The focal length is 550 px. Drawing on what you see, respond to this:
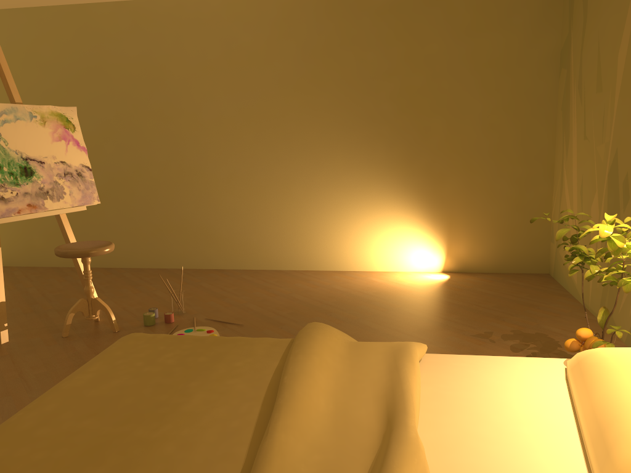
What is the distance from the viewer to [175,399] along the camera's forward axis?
5.26 ft

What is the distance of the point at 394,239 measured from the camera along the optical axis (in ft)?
15.7

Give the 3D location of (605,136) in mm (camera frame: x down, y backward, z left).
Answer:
(-615, -3356, -1780)

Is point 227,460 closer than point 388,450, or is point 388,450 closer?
point 388,450

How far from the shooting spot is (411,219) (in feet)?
15.5

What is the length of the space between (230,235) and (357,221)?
1171mm

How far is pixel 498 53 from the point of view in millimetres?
4384

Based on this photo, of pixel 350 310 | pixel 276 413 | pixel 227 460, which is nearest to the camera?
pixel 227 460

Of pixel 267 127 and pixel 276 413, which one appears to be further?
pixel 267 127

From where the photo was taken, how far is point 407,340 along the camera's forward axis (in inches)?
125

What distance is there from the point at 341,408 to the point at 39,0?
475 centimetres

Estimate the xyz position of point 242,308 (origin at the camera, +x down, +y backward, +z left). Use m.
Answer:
(0.51, -3.86, 0.52)

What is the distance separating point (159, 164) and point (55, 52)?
1.38m

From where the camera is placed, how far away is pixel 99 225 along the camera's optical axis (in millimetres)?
5187

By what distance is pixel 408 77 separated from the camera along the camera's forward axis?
4.52 m

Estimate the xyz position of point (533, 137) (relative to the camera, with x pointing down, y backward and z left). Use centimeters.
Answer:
(-81, -445, -178)

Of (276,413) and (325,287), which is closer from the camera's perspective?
(276,413)

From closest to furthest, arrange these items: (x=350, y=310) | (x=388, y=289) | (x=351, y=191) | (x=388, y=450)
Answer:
(x=388, y=450), (x=350, y=310), (x=388, y=289), (x=351, y=191)

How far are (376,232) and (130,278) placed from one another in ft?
7.23

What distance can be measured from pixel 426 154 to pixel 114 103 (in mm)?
2818

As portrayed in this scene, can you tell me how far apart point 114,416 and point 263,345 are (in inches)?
24.3

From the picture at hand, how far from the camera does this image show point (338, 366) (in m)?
1.79

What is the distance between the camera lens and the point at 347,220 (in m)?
4.81
